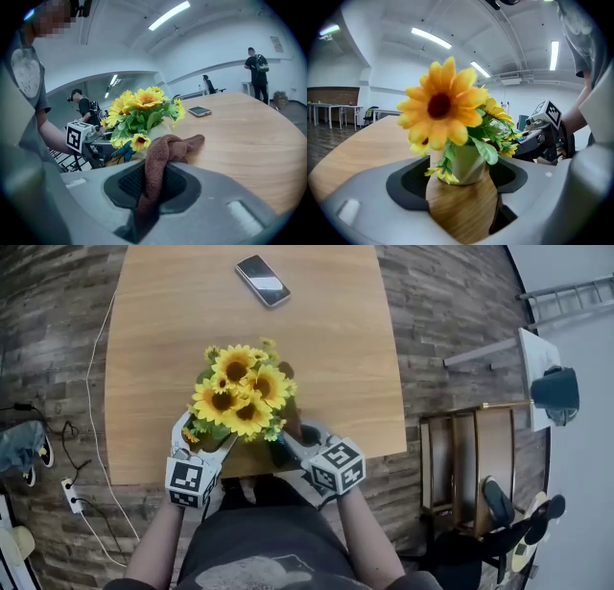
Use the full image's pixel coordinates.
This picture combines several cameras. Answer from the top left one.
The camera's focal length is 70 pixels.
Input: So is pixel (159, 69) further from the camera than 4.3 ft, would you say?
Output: Yes.
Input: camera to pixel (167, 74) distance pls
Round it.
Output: It's roughly 10 ft from the lens.
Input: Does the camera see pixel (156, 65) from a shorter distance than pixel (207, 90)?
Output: No.
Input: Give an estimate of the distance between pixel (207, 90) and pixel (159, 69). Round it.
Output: approx 8 ft
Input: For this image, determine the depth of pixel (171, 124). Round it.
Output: The depth is 1 ft.
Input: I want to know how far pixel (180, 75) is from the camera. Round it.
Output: I'd estimate 9 ft.
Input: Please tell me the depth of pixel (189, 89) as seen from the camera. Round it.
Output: That's 9 ft.
